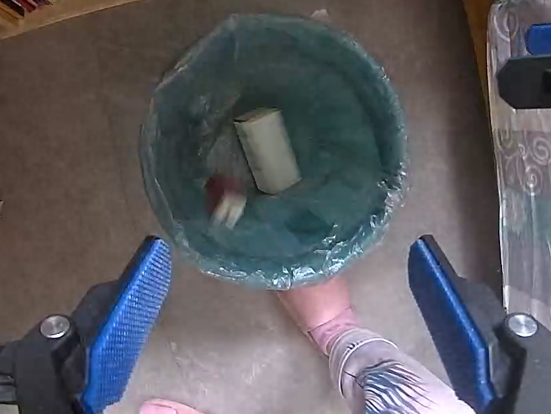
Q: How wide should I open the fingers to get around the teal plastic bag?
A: Close to 243 mm.
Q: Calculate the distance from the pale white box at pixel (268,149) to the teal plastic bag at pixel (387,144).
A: Straight line: 162 mm.
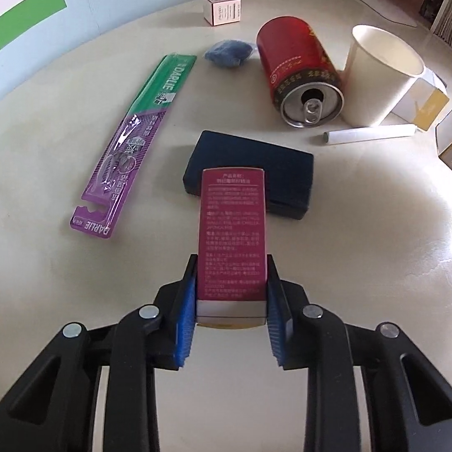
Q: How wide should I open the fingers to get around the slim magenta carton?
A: Close to 27 mm.
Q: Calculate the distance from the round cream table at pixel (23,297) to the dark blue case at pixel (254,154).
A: Straight line: 228 mm.
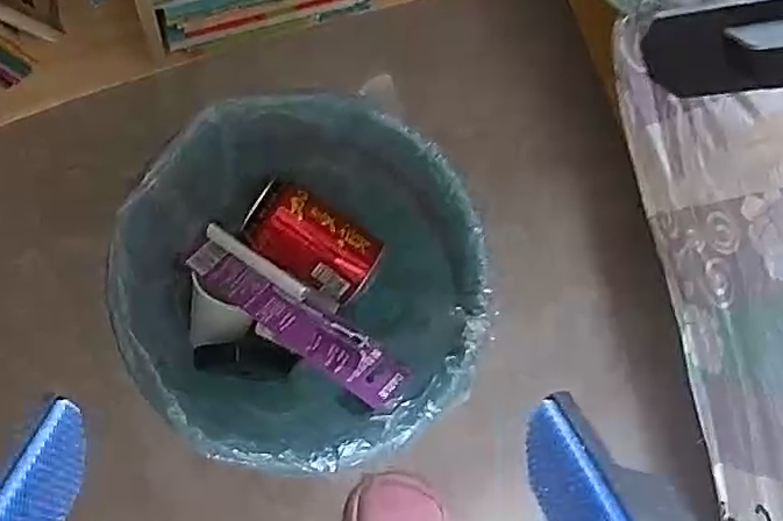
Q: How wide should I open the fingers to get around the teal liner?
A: Close to 243 mm.
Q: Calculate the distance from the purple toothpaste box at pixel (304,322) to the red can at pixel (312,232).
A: Straight line: 76 mm.
